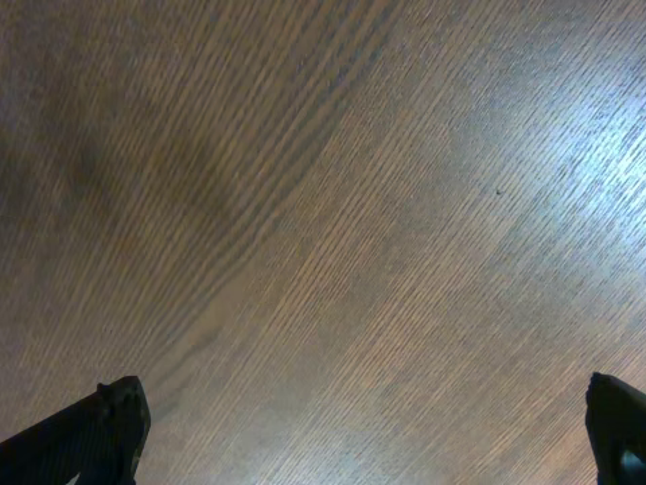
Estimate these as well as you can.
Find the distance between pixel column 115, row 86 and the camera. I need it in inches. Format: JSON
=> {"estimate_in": 7.6}
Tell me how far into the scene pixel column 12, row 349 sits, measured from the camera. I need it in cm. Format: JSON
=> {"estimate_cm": 24.3}
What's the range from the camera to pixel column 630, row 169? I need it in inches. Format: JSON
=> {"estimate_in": 7.8}
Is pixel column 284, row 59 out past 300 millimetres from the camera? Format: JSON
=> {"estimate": false}
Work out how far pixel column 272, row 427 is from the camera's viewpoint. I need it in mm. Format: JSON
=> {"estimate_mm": 258}
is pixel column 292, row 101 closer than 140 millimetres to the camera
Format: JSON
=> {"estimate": false}
